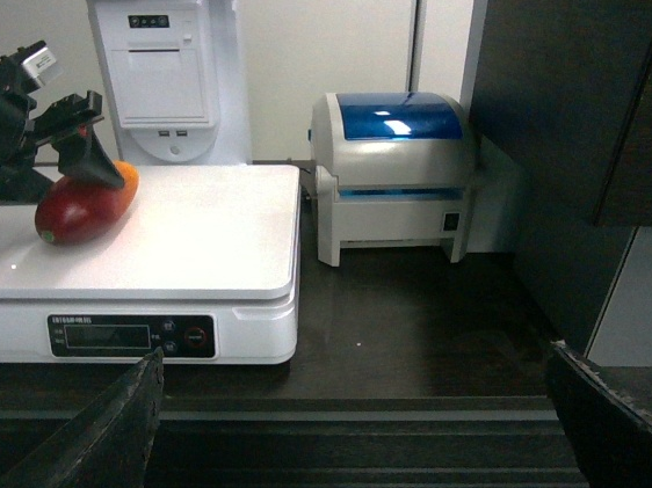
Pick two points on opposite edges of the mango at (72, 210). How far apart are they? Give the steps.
True size ≈ 8.7 cm
Edges: (35, 221), (137, 191)
Size in pixels = sqrt((137 - 35)^2 + (221 - 191)^2) = 106 px
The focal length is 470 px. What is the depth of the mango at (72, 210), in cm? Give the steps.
Depth = focal length * true size / size in pixels = 470 * 8.7 / 106 = 38.6 cm
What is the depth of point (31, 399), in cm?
37.9
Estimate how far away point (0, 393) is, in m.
0.384
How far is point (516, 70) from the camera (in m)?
0.385
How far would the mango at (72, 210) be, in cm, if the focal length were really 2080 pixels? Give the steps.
Depth = focal length * true size / size in pixels = 2080 * 8.7 / 106 = 170.7 cm
